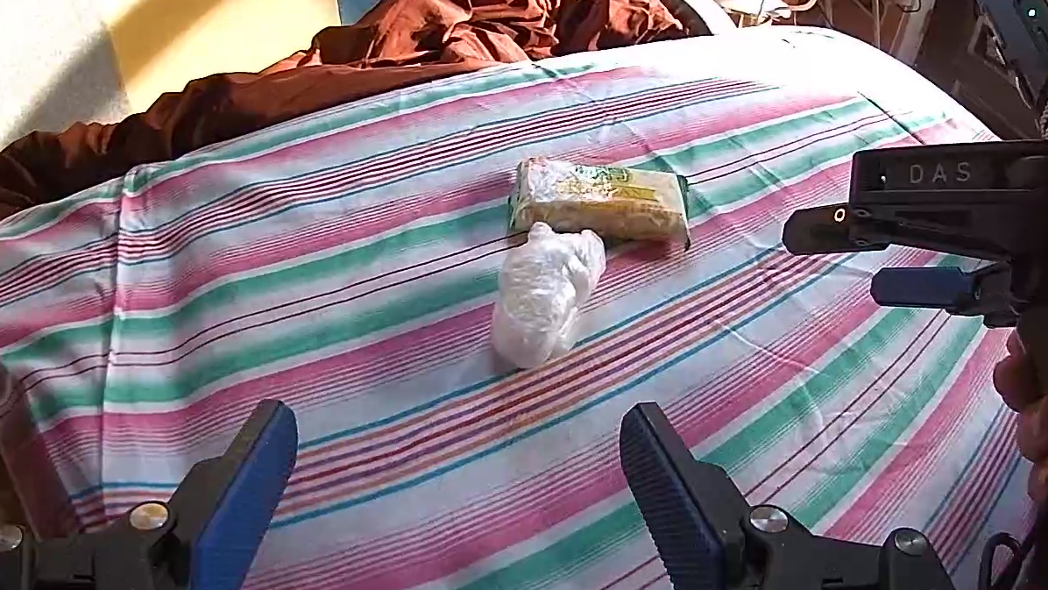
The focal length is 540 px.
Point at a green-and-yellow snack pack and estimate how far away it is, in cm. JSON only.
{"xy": [596, 201], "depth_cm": 28.6}
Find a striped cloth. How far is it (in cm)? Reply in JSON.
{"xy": [373, 351], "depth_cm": 24.3}
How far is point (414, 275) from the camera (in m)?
0.275
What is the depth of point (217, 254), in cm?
28.5
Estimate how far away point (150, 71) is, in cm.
73.3
